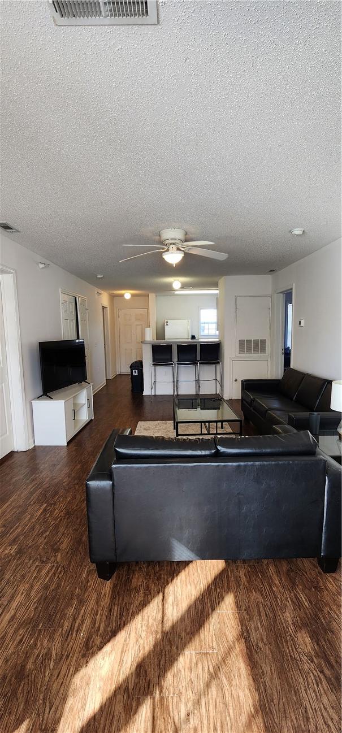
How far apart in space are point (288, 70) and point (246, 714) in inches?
96.8

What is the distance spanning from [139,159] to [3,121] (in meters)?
0.72

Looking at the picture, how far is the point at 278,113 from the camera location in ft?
5.09

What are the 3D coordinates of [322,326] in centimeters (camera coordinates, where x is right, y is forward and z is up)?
(189, 411, 49)

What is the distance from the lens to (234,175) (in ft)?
7.07

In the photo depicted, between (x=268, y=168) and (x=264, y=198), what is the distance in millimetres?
496

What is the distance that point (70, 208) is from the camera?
2.69 metres

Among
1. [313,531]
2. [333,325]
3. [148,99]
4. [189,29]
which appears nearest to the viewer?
[189,29]

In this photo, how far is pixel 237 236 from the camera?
3602 mm

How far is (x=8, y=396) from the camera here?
12.5 feet

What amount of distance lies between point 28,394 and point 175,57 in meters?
3.59

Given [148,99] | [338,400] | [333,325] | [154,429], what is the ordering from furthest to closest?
[154,429] > [333,325] > [338,400] > [148,99]

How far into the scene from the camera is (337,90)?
4.66 ft

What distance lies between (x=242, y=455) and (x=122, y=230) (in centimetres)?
251

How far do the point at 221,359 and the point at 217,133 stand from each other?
5.10m

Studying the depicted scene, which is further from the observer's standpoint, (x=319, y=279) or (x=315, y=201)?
(x=319, y=279)

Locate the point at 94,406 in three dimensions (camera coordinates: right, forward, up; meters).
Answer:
(-1.46, 6.26, -0.76)

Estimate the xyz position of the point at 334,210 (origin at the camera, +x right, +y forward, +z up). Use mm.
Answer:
(1396, 2803, 1329)

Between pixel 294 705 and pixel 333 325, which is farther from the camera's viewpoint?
pixel 333 325

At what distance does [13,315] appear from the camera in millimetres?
3691

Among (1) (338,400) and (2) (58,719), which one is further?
(1) (338,400)

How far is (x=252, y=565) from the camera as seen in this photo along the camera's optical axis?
1968 millimetres

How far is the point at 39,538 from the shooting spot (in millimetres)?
2273
